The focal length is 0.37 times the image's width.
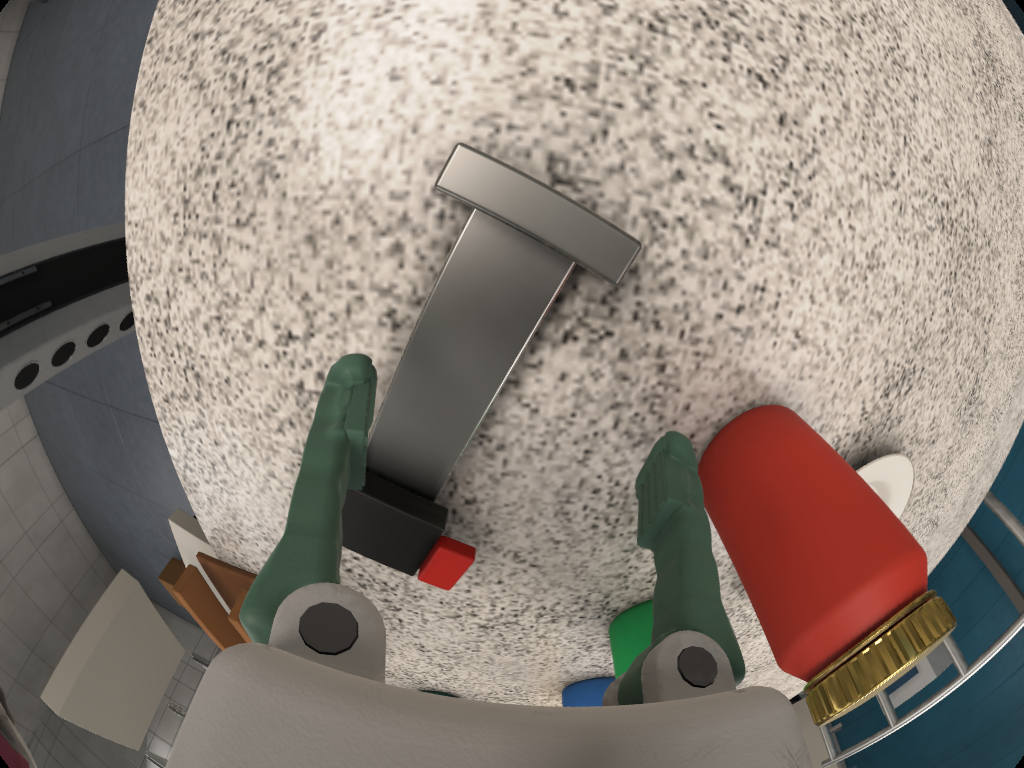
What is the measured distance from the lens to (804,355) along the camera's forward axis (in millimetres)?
163

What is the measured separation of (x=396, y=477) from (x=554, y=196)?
0.486 feet

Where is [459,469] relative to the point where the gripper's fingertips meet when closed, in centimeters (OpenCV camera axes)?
(-2.9, 2.9, 6.0)

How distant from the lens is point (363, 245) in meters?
0.147

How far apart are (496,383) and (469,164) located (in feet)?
0.288

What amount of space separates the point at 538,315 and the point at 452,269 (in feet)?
0.124

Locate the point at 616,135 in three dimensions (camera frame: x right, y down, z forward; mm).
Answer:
(42, -99, 126)

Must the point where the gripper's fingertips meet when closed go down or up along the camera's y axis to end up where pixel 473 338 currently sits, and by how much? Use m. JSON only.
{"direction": "up", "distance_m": 0.034}

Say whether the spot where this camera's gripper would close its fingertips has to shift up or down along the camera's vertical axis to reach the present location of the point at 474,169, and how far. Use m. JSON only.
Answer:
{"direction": "up", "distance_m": 0.083}

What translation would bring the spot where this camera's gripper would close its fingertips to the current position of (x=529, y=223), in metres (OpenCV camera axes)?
(0.004, -0.067, -0.021)

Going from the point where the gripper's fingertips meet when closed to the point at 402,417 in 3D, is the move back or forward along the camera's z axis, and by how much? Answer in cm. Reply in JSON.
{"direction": "forward", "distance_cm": 3.3}

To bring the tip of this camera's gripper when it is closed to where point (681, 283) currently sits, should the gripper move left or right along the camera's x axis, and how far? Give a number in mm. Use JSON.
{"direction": "right", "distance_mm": 72}

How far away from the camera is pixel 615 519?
210 mm

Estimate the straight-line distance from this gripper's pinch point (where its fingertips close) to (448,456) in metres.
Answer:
0.056

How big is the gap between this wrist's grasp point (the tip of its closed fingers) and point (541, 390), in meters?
0.043

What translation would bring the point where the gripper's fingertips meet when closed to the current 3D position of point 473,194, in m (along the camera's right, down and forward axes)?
(-0.014, -0.075, -0.025)

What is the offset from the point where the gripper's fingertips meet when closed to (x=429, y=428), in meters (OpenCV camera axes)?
(-0.039, 0.005, 0.035)

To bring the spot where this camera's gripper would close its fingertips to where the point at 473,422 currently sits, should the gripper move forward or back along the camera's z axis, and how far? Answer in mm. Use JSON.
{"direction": "forward", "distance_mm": 33}

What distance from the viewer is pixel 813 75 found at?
0.099 meters

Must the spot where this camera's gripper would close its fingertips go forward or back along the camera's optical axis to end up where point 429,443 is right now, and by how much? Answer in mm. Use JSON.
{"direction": "forward", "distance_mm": 39}
